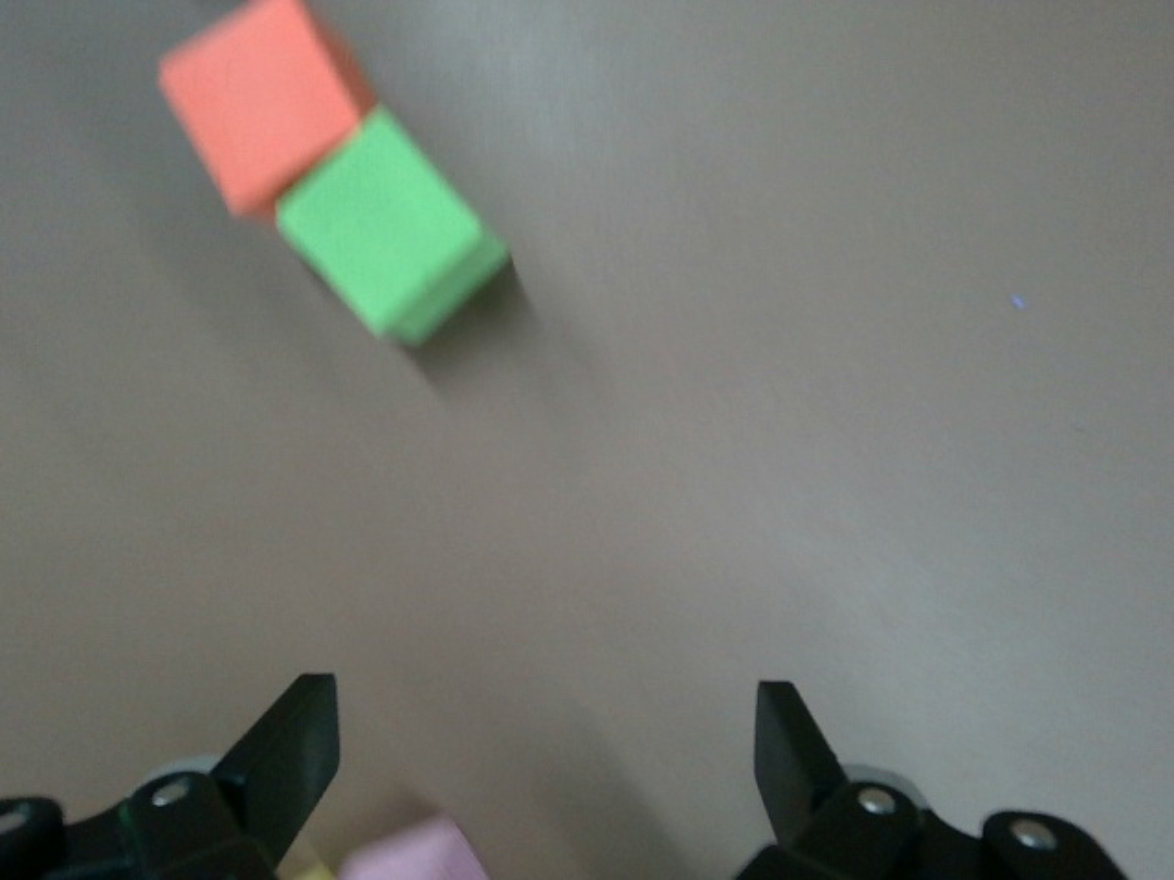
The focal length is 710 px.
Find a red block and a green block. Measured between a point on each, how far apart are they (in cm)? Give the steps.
Red block: at (266, 90), depth: about 26.5 cm
Green block: at (373, 219), depth: about 27.0 cm
Offset in the image plane: about 6.2 cm
Depth offset = 27.0 - 26.5 = 0.5 cm
Total distance = sqrt(offset in the image plane^2 + depth offset^2) = sqrt(6.2^2 + 0.5^2) = 6.2 cm
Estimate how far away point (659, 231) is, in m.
0.322
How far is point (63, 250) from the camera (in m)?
0.342
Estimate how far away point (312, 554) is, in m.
0.353
